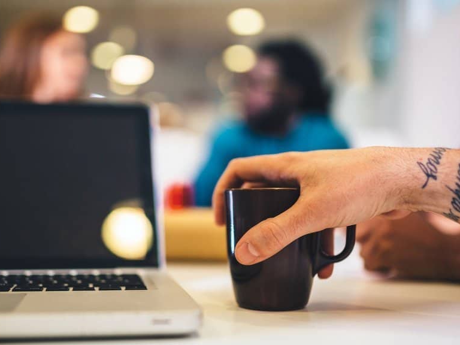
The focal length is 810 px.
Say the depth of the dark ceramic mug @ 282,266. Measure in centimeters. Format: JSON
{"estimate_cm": 78.0}
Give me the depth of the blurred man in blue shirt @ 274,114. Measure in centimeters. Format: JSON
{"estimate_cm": 220.7}
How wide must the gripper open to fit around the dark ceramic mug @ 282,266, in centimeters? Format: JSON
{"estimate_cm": 12.5}
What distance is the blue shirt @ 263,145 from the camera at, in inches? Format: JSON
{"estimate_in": 84.5}
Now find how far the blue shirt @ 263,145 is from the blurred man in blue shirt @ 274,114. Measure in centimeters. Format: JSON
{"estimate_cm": 11.5}
